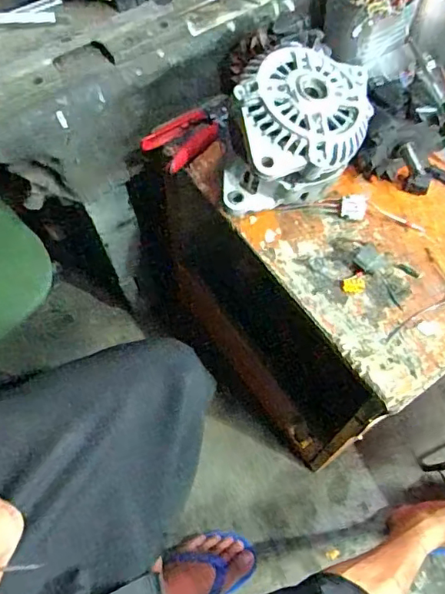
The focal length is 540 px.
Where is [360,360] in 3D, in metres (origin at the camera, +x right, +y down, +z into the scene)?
(0.143, 0.065, 0.546)

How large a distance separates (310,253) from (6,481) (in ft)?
1.241

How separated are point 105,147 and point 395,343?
412mm

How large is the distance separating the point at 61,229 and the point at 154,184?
0.412 metres

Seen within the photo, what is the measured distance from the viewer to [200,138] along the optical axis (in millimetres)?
652

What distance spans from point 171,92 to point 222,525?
694mm

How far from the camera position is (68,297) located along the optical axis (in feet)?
3.730

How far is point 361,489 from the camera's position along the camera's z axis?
0.949 metres

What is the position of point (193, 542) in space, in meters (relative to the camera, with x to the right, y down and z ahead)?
(-0.047, 0.416, 0.906)

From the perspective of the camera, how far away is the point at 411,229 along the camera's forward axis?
62.0 cm

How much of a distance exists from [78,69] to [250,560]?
0.772m

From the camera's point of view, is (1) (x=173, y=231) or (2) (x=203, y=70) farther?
(1) (x=173, y=231)

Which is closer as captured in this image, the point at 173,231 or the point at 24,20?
the point at 24,20

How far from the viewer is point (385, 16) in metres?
0.643

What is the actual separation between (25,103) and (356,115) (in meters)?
0.350

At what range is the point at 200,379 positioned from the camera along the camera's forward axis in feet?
1.856

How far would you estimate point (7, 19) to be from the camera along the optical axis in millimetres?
597

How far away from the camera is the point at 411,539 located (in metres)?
0.785

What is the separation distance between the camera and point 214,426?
3.330 feet

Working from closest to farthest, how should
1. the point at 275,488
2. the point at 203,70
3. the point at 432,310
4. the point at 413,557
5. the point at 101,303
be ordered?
the point at 432,310, the point at 203,70, the point at 413,557, the point at 275,488, the point at 101,303

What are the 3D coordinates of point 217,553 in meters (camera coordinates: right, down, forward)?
(-0.007, 0.430, 0.891)

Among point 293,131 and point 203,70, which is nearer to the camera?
point 293,131

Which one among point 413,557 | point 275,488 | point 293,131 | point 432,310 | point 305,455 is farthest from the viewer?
point 275,488
